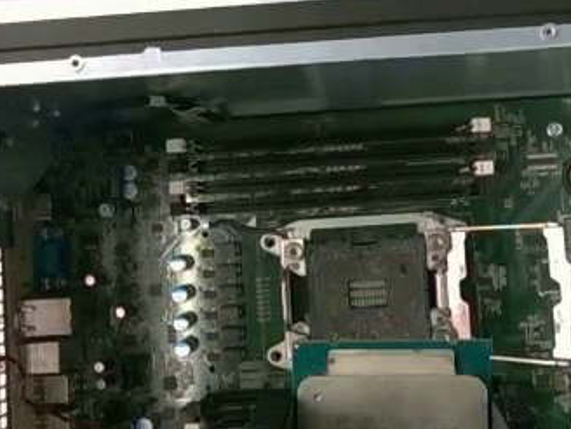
**Question:** How far back from the lens is point <380, 335>?
**Answer:** The z-distance from the camera to point <380, 335> is 0.340 metres.

**Question:** please estimate depth for point <112, 161>
**Answer:** The distance from the camera to point <112, 161> comes out to 0.358 metres.

**Question:** distance from camera to point <427, 25>?
**Answer:** From the lens, point <427, 25> is about 0.194 metres away.

